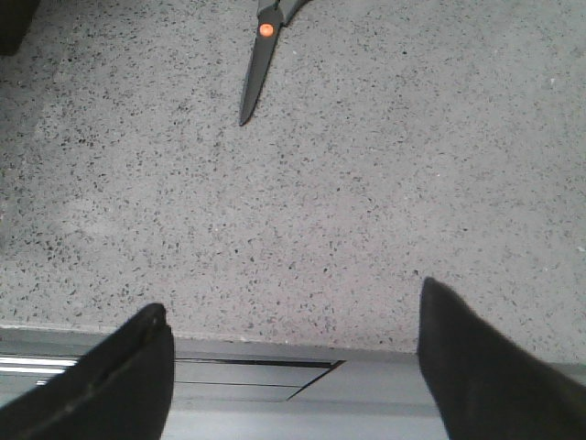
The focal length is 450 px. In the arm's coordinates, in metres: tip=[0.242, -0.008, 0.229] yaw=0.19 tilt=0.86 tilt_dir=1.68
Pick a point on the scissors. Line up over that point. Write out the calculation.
Scissors: at (273, 17)
Going straight down, the gripper lands at: (279, 392)
Error right in the picture ≈ -0.004 m
Error up in the picture ≈ 0.250 m
Picture right, in the arm's axes = (cos(yaw), sin(yaw)) = (cos(0.19), sin(0.19)) = (0.982, 0.189)
Picture up, in the arm's axes = (-sin(yaw), cos(yaw)) = (-0.189, 0.982)
Move = error right × picture right + error up × picture up = -0.004 × (0.982, 0.189) + 0.250 × (-0.189, 0.982) = (-0.051, 0.245) m
New position = tip + move = (0.242, -0.008) + (-0.051, 0.245) = (0.191, 0.237) m
Length of the move = √((-0.051)² + 0.245²) = 0.250 m
Lined up before moving (within 0.02 m)? 0.250 ≥ 0.02, so no
